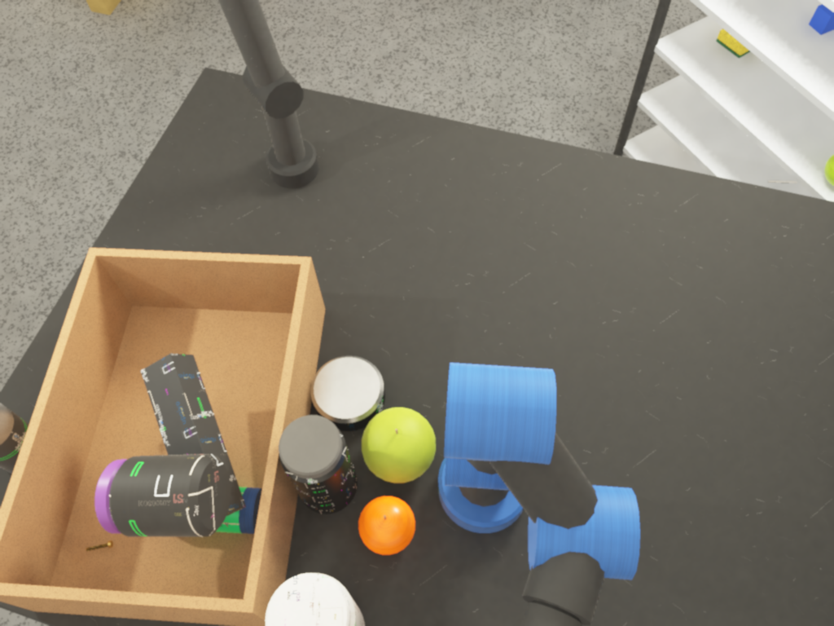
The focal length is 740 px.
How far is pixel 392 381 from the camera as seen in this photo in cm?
90.1

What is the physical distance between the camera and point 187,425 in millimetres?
758

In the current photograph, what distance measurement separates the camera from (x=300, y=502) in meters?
0.832

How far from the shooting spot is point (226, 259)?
850 mm

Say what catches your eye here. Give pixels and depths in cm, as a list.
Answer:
- can (348, 392): 85.8 cm

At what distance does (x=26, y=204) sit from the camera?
182.9 centimetres

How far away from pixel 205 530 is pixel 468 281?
454 mm

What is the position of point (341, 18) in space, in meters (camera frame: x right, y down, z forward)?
(-0.216, -0.842, 2.129)

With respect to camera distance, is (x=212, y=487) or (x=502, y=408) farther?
(x=212, y=487)

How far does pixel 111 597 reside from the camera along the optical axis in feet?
2.210

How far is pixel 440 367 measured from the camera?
90.9 centimetres

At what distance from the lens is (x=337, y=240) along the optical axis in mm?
1005

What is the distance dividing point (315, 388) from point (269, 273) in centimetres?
14.4

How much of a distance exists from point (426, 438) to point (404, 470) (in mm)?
42

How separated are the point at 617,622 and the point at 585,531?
0.739ft

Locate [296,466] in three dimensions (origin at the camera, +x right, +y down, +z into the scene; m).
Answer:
(-0.115, 0.146, 0.706)

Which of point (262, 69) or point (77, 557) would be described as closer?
point (77, 557)

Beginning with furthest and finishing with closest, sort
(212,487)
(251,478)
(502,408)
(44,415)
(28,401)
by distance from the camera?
1. (28,401)
2. (251,478)
3. (44,415)
4. (212,487)
5. (502,408)
